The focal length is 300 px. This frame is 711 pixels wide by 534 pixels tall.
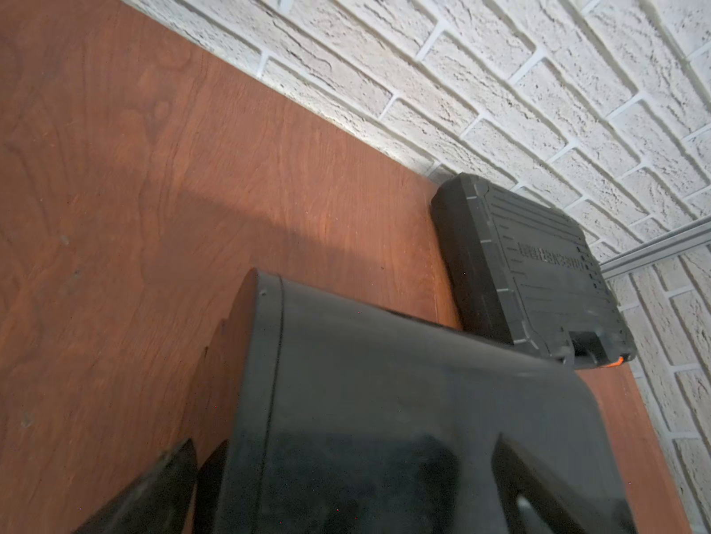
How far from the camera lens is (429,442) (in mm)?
101

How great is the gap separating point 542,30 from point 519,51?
2.7 cm

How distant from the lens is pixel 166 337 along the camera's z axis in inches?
8.98

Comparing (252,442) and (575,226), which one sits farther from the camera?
(575,226)

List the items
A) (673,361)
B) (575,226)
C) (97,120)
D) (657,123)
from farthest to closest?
(673,361) → (575,226) → (657,123) → (97,120)

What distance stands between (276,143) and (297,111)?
0.072m

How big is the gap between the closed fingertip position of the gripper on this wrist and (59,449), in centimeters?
20.1

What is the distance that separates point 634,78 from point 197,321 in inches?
23.84

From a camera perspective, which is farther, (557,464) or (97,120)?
(97,120)

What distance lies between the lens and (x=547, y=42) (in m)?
0.387

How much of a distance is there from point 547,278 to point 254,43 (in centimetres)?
50.1

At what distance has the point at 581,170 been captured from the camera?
54.6 cm

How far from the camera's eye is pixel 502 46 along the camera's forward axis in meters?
0.391

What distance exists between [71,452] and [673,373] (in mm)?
967

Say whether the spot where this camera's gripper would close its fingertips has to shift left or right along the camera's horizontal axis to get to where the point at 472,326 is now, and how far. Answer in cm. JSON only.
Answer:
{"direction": "right", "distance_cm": 15.6}

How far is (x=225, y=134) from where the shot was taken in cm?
33.6

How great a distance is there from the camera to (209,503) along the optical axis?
7.3 centimetres

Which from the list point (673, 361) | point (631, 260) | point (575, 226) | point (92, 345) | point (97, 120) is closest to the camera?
point (92, 345)

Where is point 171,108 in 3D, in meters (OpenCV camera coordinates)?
(-0.192, -0.155, 0.312)

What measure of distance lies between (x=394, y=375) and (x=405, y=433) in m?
0.017

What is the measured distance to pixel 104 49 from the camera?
0.298 m

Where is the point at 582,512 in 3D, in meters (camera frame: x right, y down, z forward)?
(0.048, 0.049, 0.063)

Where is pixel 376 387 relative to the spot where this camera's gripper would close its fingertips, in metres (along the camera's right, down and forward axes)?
(0.009, -0.015, 0.006)

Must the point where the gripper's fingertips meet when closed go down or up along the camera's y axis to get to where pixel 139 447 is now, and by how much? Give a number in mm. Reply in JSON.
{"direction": "down", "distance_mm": 60}

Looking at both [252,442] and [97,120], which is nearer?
[252,442]

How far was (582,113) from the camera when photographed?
0.462m

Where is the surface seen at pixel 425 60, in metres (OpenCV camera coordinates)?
(0.093, -0.254, 0.405)
